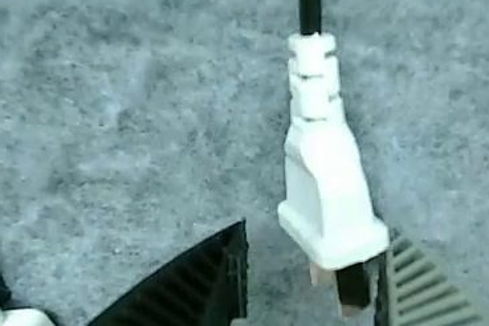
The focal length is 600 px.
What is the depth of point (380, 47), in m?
0.121
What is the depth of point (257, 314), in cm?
15.1
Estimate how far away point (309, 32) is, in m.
0.110
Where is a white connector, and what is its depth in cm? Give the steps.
Position in the image: (326, 215)
Endpoints: (288, 64), (345, 267)
Size in the image = √((345 − 288)² + (267 − 64)²) = 211 px
Physical size ≈ 4.1 cm
Depth = focal length × physical size / size in the image = 600 × 4.1 / 211 = 11.7 cm
